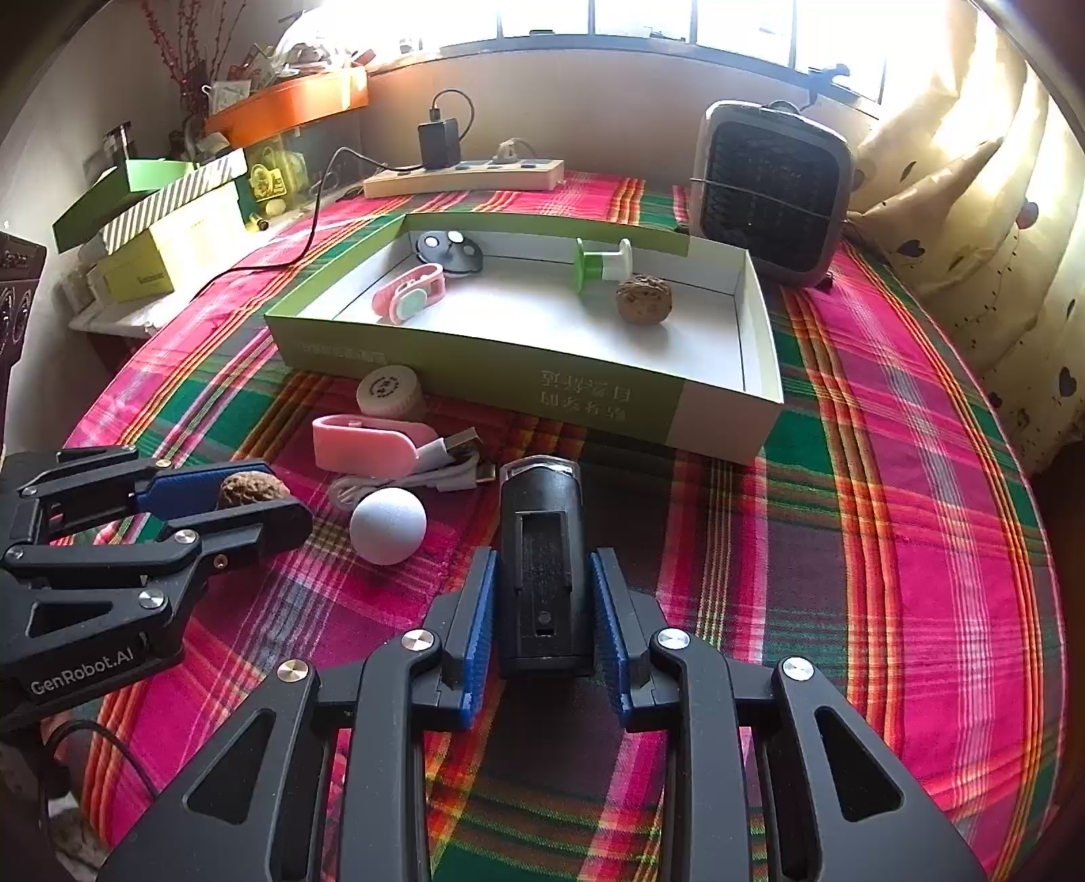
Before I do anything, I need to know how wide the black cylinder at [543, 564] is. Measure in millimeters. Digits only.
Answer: 23
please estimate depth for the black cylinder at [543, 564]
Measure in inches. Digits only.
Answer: 4.3
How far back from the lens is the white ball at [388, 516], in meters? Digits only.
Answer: 0.120
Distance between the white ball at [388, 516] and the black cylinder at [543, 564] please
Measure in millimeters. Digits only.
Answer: 49
